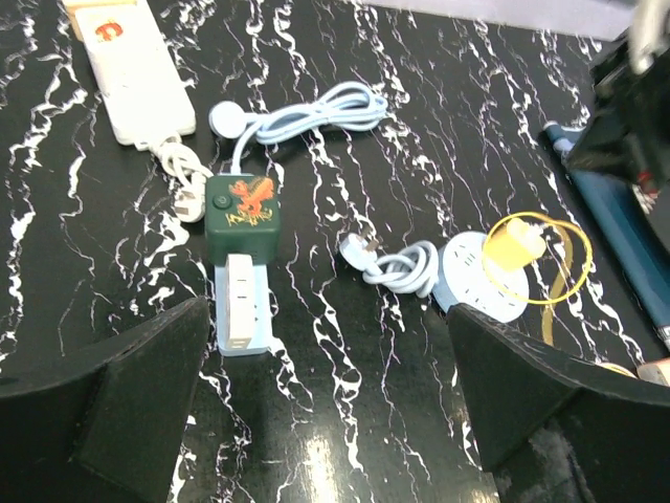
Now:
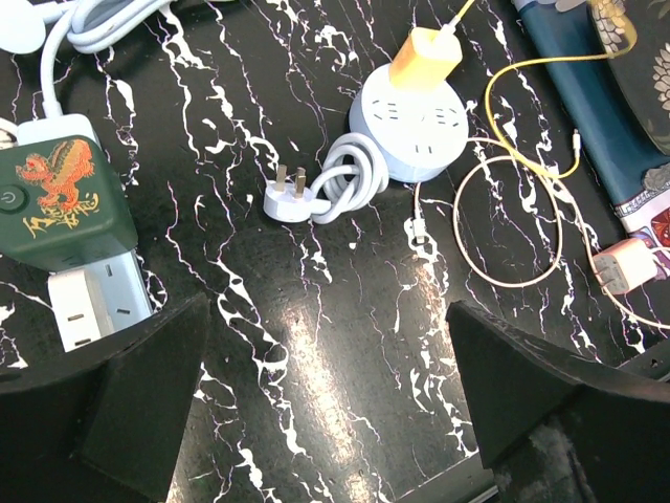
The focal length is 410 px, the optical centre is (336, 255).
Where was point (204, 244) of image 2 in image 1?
[312, 280]
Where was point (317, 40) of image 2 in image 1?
[414, 163]
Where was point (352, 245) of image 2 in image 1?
[423, 307]
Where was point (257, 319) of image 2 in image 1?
[341, 344]
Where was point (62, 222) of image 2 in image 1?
[248, 221]
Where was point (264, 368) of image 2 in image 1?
[340, 385]
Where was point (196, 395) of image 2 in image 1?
[283, 392]
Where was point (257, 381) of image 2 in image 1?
[332, 395]
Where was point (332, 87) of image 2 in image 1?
[421, 194]
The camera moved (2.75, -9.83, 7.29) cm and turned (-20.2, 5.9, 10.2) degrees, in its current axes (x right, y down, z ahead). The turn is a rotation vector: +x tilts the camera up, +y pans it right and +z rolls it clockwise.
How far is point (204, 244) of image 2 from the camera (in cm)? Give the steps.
Same point in image 1: (312, 280)
Lens distortion: small
Without the rotation = (312, 280) rotated by (20.2, -5.9, -10.2) degrees = (259, 140)
Disparity in y = 140 - 244 = -104 px
Pixels from centre = 140 - 255 = -115 px
Depth = (focal length * move down - pixels from centre * move ahead) / disparity = (410 * (-9.83) - (-115) * 7.29) / (-104) = (-4030.3 - (-838.35)) / (-104) = -3191.95 / (-104) = 30.7 cm
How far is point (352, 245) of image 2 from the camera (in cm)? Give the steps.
Same point in image 1: (423, 307)
Lens distortion: small
Without the rotation = (423, 307) rotated by (20.2, -5.9, -10.2) degrees = (376, 149)
Disparity in y = 149 - 245 = -96 px
Pixels from centre = 149 - 255 = -106 px
Depth = (focal length * move down - pixels from centre * move ahead) / disparity = (410 * (-9.83) - (-106) * 7.29) / (-96) = (-4030.3 - (-772.74)) / (-96) = -3257.56 / (-96) = 33.9 cm
